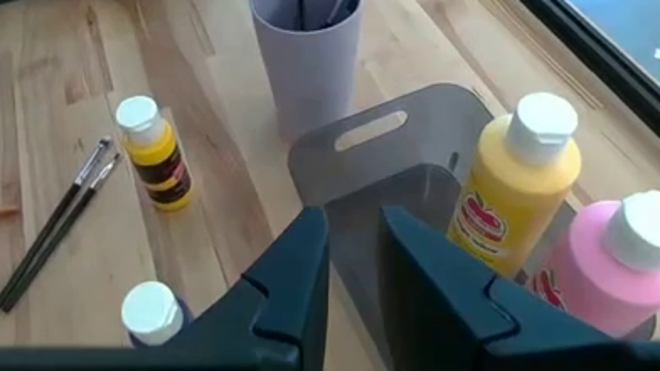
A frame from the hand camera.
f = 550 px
**Would pushing the yellow bottle at (526, 166) to the left, as seen from the camera, move it toward the purple cup?**
yes

**If the gripper drifted off the purple cup and ended up over the yellow bottle at (526, 166), which way did it drift, left or right?**
right

